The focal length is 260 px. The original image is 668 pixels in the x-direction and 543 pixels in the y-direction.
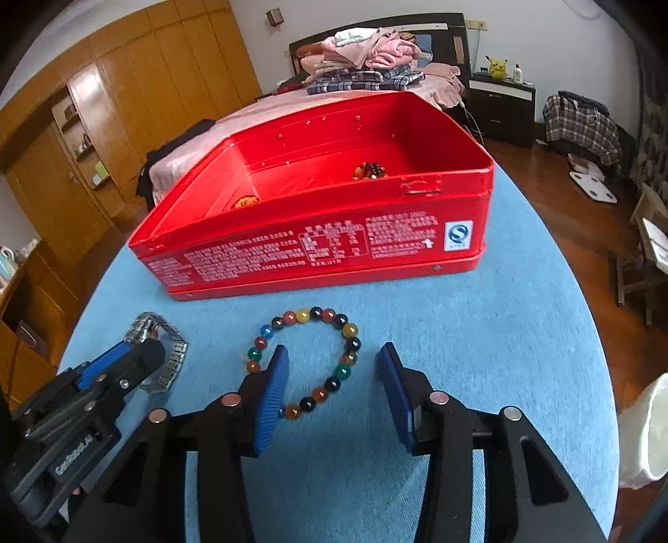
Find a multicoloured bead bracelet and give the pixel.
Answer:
(309,359)

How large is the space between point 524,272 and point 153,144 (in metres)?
3.330

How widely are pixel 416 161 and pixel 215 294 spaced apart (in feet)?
0.750

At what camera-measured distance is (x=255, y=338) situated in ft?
0.490

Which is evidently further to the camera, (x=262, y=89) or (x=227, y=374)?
(x=262, y=89)

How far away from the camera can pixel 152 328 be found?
13.3cm

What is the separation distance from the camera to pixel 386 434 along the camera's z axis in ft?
0.322

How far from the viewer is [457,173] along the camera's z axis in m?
0.094

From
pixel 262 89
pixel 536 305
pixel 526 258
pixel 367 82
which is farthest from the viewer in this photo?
pixel 262 89

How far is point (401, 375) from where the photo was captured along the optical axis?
8.8 cm

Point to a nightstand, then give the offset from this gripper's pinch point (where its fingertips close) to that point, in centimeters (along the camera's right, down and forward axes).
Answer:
[501,104], offset (109.8, -122.1, 96.8)

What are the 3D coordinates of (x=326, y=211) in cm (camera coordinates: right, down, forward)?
(-0.4, -3.4, 11.6)

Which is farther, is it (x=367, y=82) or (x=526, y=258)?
(x=367, y=82)

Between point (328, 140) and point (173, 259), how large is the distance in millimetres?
238

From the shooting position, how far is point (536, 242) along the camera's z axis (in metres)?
0.141

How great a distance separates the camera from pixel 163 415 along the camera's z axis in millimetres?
61

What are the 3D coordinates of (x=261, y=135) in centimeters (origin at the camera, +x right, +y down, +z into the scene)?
(-9.3, -19.2, 28.0)

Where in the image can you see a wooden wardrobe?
(125, 104)

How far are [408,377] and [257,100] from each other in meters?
3.452

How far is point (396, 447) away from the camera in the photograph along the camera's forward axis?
0.093m
